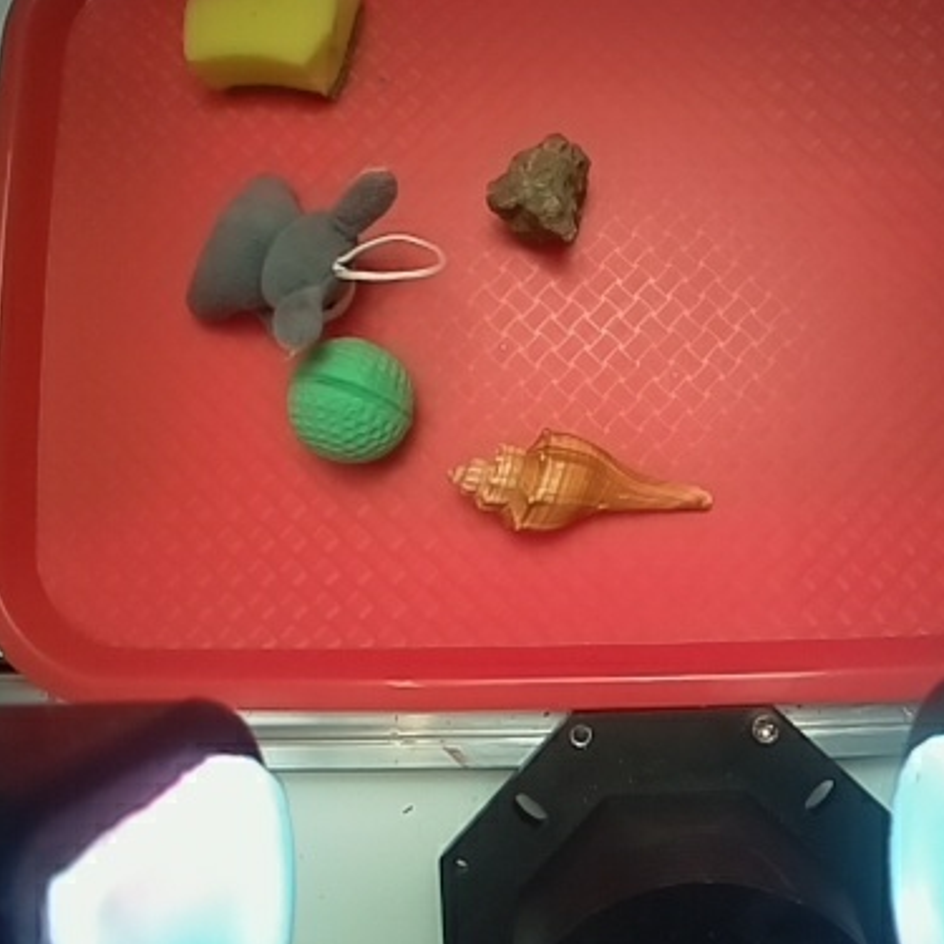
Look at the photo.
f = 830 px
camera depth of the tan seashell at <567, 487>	26.1 cm
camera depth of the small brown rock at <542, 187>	26.5 cm
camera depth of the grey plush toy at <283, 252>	25.7 cm
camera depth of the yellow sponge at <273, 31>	27.5 cm
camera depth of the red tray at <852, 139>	29.6 cm
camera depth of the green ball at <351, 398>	25.8 cm
